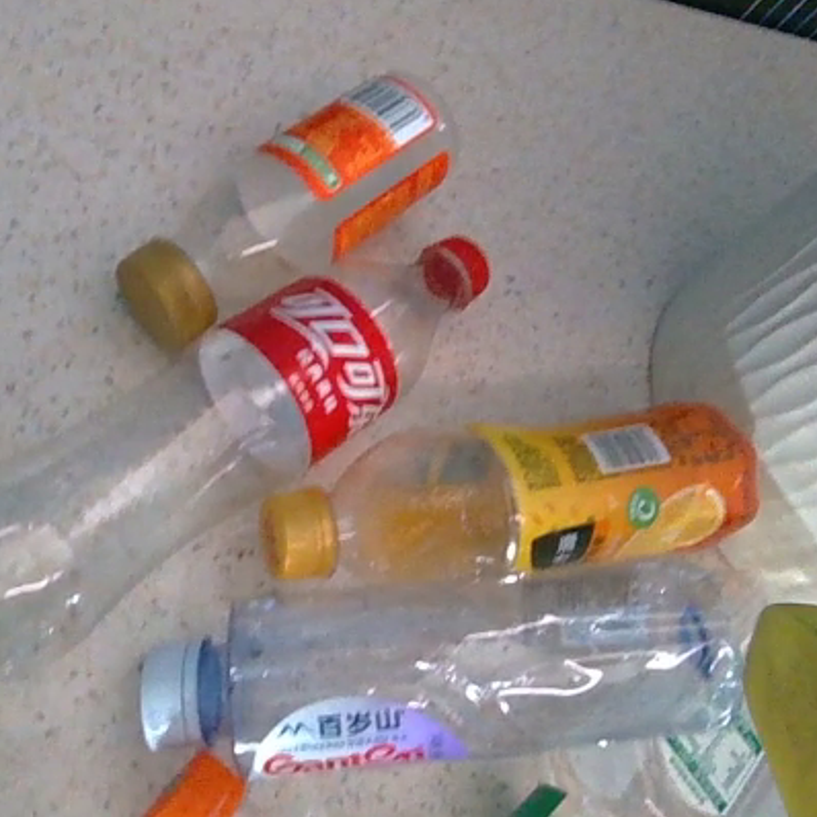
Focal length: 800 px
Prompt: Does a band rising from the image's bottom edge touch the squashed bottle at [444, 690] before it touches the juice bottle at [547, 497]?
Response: yes

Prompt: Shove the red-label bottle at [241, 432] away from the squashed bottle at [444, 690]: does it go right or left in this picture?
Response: left

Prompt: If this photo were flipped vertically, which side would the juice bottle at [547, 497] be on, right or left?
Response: right

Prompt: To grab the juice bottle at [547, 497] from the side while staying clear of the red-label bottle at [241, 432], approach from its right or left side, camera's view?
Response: right

